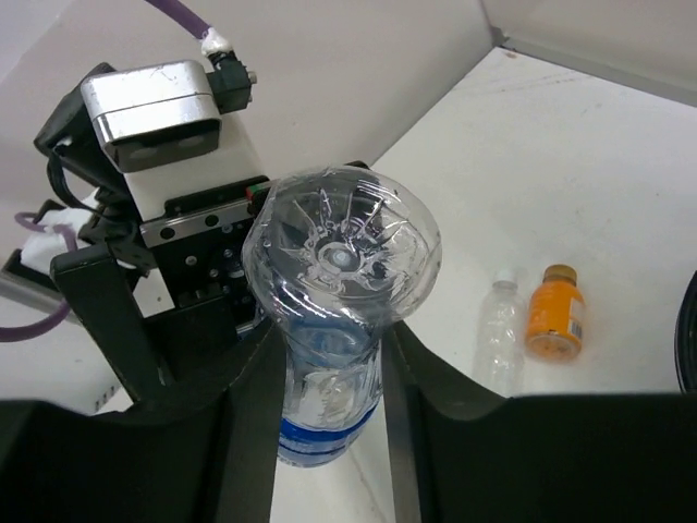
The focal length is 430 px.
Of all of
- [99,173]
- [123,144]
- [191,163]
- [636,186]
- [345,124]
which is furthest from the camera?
[345,124]

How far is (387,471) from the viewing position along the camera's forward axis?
0.593 m

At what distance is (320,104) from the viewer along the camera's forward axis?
87.0cm

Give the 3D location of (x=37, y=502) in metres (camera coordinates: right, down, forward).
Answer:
(-0.025, 0.019, 0.034)

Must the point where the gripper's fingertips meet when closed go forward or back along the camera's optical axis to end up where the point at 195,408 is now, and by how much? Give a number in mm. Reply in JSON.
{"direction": "back", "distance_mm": 79}

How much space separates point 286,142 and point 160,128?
29.64 inches

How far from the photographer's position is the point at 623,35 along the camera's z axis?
65.1 centimetres

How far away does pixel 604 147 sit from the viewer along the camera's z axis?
0.641 meters

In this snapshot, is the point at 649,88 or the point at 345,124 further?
the point at 345,124

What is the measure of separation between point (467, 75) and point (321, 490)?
83.0 cm

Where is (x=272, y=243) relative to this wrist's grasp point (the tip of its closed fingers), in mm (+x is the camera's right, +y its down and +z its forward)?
(-22, -27, 1)

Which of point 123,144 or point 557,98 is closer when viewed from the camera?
point 123,144

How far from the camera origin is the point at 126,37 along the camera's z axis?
25.78 inches

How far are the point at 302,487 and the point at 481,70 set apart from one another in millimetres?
849

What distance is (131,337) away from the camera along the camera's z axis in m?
0.184

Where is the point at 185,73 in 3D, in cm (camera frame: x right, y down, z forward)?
(-6.2, -7.2, 16.0)

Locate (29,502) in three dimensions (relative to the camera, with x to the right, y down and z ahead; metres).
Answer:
(-0.025, 0.019, 0.033)

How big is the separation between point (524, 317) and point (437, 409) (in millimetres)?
572

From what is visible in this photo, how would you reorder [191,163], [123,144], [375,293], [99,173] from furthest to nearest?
[99,173] → [191,163] → [123,144] → [375,293]

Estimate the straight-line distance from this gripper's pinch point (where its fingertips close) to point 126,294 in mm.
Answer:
94

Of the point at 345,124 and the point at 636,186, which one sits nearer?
the point at 636,186

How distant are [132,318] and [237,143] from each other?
9.0cm

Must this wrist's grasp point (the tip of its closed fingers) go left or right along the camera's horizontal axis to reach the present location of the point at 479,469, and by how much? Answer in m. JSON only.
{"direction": "right", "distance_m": 0.018}

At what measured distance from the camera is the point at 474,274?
2.181 ft

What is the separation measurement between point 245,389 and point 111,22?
753 millimetres

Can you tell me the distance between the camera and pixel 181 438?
0.053 meters

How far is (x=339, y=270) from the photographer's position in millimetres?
145
